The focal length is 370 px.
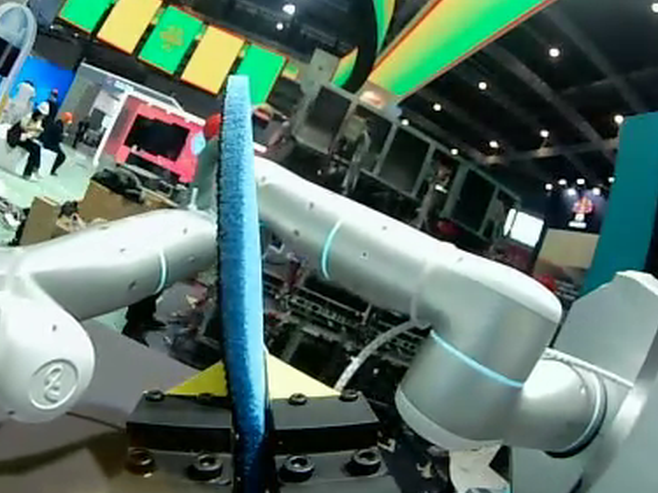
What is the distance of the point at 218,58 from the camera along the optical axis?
6.269 meters

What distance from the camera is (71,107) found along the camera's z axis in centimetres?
520.4

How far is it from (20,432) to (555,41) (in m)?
6.500

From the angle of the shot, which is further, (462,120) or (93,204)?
(462,120)

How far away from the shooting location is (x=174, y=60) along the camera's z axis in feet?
19.750

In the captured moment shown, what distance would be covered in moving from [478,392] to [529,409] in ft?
0.304

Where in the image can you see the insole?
(237, 260)

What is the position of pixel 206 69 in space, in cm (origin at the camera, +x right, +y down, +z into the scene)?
(-226.5, -339.4, 624.3)

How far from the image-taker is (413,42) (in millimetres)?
5256

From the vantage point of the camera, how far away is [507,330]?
298 millimetres

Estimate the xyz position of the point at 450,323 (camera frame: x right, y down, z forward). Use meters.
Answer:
(0.115, 0.072, 0.331)

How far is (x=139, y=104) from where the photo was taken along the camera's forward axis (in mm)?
5772

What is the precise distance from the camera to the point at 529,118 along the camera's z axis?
6.412 metres

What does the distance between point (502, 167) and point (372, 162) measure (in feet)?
20.399

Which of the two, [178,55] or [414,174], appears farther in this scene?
[178,55]

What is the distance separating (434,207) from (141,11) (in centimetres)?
668.3

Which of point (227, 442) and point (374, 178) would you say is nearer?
point (227, 442)

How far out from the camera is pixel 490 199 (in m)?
2.522
